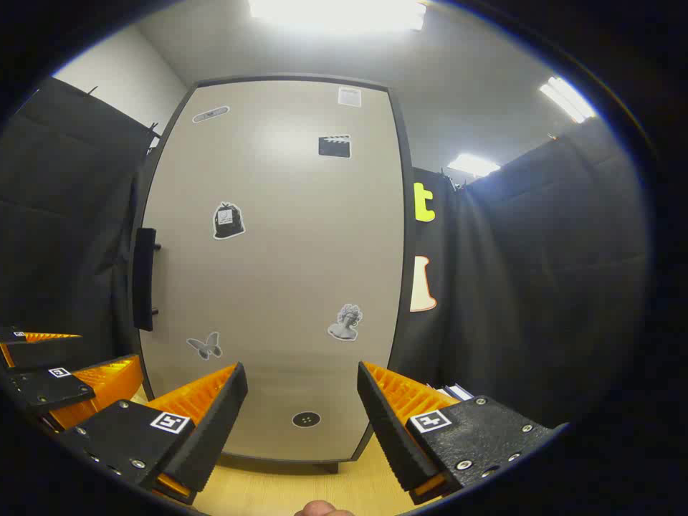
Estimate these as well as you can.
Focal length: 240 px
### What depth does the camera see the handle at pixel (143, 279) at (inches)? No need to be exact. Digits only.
8

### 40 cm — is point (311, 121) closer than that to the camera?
yep

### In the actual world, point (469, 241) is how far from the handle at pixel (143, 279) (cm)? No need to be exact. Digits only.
112

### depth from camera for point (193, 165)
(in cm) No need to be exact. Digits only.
25

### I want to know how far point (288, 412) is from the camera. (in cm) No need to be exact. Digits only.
27

